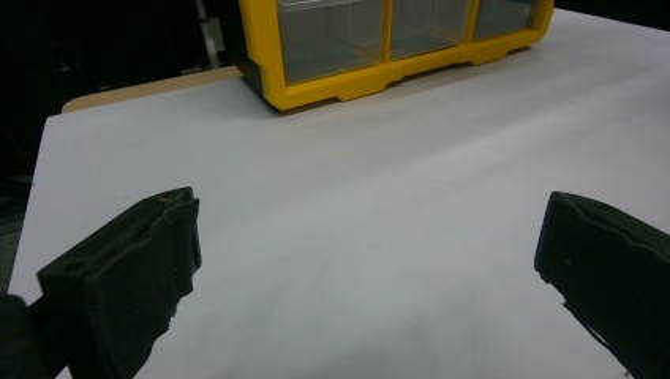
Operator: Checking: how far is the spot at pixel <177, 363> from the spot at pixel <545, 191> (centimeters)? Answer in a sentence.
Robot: Measured point to point, the spot at pixel <177, 363> and the spot at pixel <545, 191> are 25.6 centimeters apart.
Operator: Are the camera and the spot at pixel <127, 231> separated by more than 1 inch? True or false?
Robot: true
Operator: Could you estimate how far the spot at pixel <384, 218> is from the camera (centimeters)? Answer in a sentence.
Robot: The depth of the spot at pixel <384, 218> is 23.1 centimeters.
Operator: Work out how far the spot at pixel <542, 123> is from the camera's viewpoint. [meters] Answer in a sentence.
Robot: Along the camera's viewing axis, the spot at pixel <542, 123> is 0.319 meters out.
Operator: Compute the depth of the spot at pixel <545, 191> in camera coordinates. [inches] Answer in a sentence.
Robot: The spot at pixel <545, 191> lies at roughly 9.7 inches from the camera.
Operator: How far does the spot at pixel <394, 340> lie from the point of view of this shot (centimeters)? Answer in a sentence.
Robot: The spot at pixel <394, 340> is at a depth of 16.8 centimeters.
